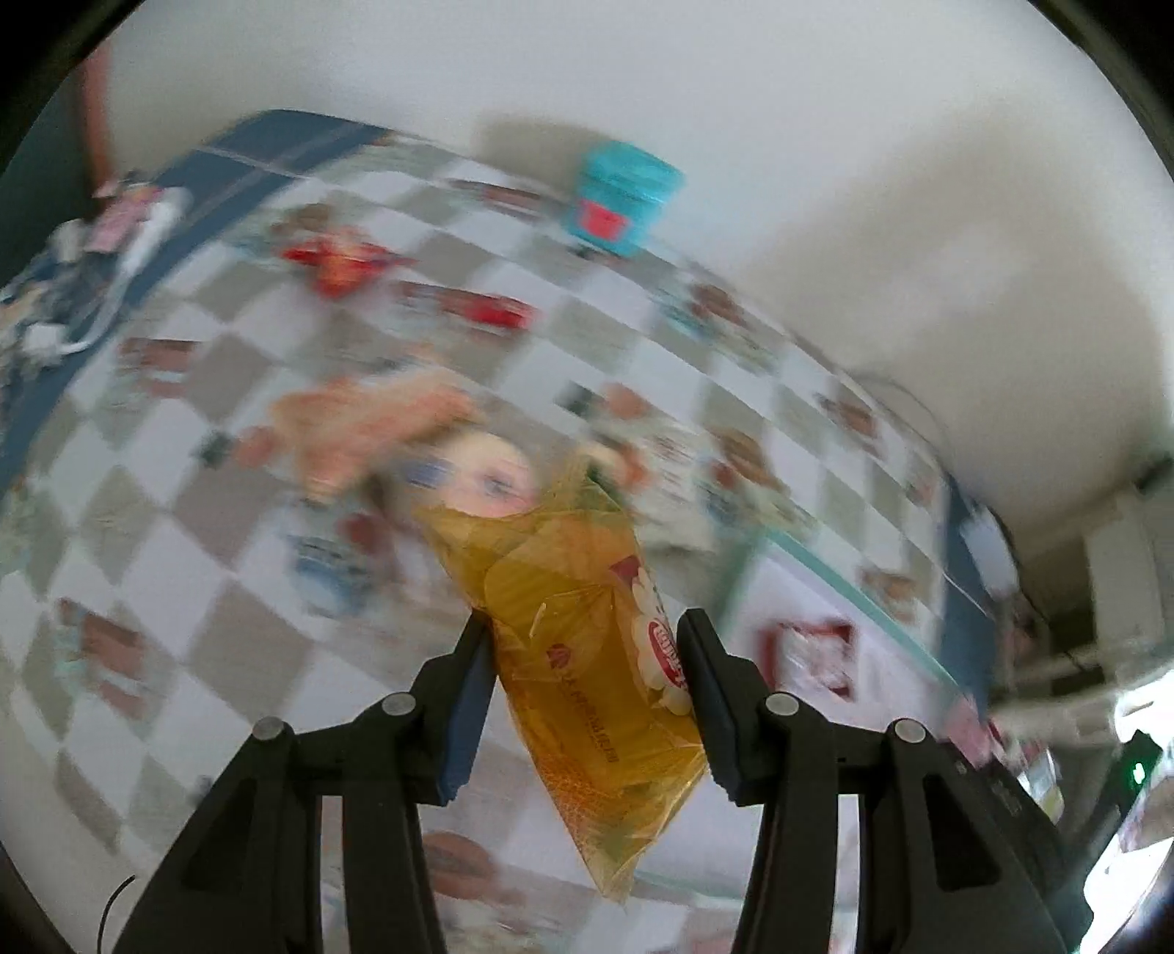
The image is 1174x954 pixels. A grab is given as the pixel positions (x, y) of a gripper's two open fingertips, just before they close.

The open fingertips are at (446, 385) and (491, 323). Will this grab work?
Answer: No

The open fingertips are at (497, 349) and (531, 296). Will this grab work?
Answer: Yes

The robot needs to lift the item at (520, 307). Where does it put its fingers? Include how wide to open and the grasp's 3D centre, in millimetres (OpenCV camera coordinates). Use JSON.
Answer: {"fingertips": [[502, 286], [511, 348]], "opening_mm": 64, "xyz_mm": [-57, -138, 305]}

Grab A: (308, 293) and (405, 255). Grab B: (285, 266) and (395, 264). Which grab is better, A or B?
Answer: A

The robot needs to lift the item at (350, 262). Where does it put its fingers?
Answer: [[294, 291], [380, 241]]

